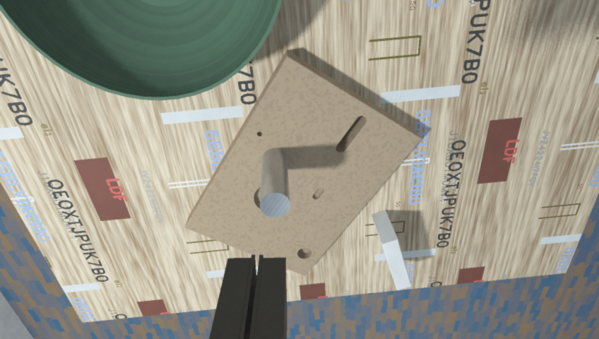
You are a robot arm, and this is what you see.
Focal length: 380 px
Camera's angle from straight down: 31 deg
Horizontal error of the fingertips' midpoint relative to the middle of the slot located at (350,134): 82 millimetres
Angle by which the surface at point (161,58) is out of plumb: 50 deg
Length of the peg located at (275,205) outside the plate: 64 millimetres
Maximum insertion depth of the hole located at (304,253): 7 millimetres
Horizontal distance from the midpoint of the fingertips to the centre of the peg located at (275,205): 71 millimetres
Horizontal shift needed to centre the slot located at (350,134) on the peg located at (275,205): 65 millimetres
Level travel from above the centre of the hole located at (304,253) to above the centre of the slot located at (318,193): 71 millimetres
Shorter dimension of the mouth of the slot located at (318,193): 6 millimetres
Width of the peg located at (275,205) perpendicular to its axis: 21 millimetres
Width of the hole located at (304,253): 14 millimetres
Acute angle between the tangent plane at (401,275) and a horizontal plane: 0 deg
